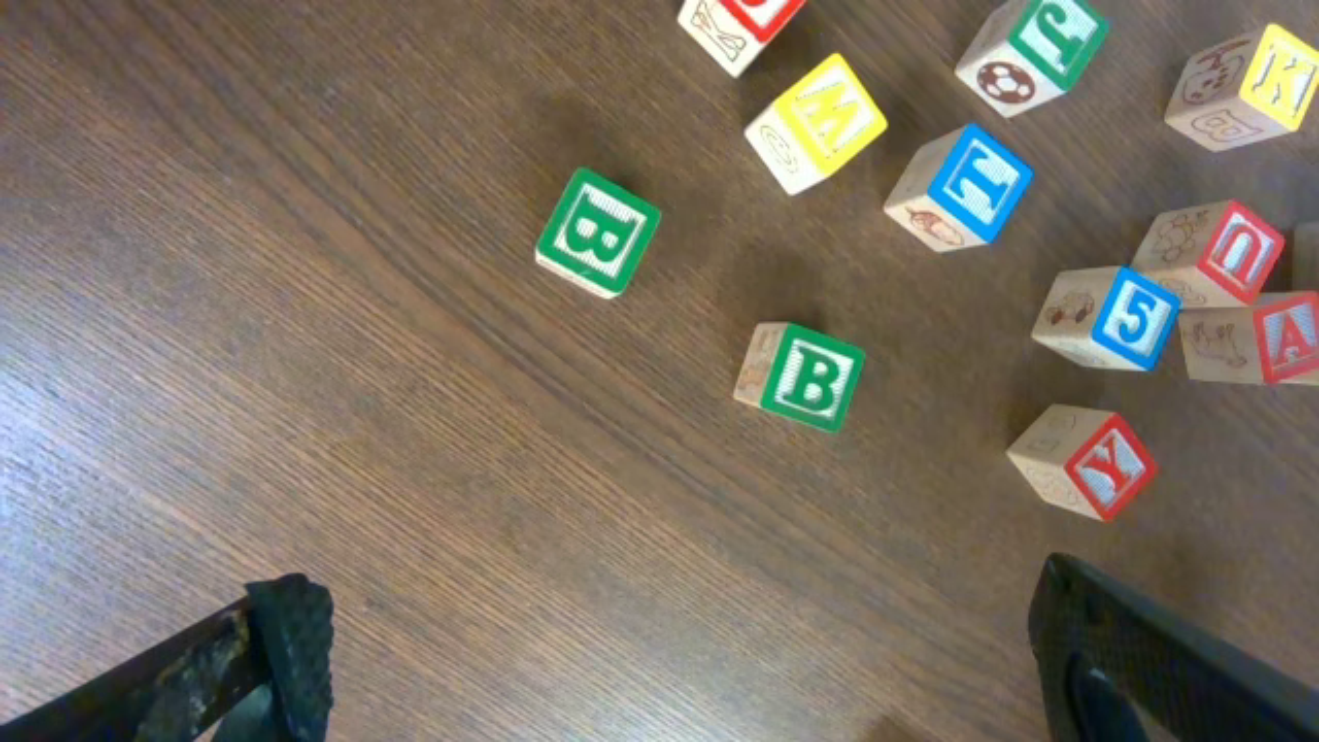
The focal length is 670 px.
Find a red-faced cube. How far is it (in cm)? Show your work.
Pixel: (1078, 454)
Opposite edges: (1046, 499), (1125, 420)
Span in the image = √((1125 - 1046)² + (499 - 420)²) = 112 px
Real span ≈ 4.2 cm
Distance = focal length · real span / span in the image = 670 · 4.2 / 112 = 25.1 cm
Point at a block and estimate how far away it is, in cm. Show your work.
Pixel: (821, 122)
Opposite edges: (768, 166), (864, 88)
Span in the image = √((864 - 768)² + (166 - 88)²) = 124 px
Real span ≈ 4.0 cm
Distance = focal length · real span / span in the image = 670 · 4.0 / 124 = 21.6 cm
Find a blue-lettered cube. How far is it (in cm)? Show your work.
Pixel: (963, 184)
Opposite edges: (914, 160), (1007, 222)
Span in the image = √((1007 - 914)² + (222 - 160)²) = 112 px
Real span ≈ 3.9 cm
Distance = focal length · real span / span in the image = 670 · 3.9 / 112 = 23.3 cm
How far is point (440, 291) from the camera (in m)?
0.23
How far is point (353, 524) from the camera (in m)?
0.23
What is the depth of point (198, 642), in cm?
7.1
